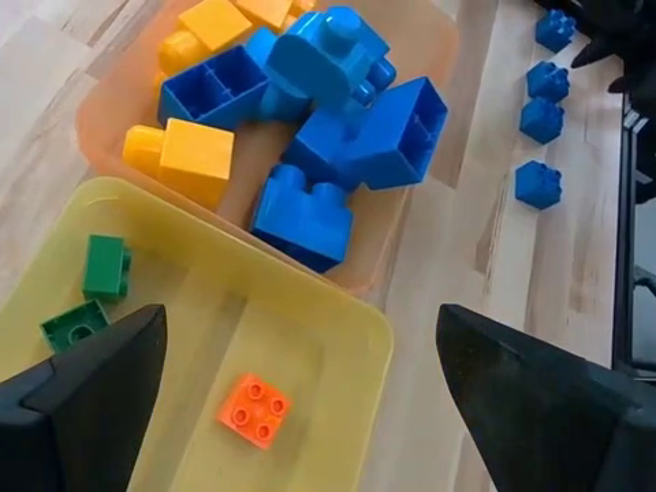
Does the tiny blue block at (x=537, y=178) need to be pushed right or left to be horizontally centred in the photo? Left
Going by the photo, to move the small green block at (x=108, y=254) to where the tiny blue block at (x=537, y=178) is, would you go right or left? Right
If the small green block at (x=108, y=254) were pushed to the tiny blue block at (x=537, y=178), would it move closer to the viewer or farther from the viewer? Farther
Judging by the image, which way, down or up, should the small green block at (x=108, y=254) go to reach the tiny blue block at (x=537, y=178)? Up
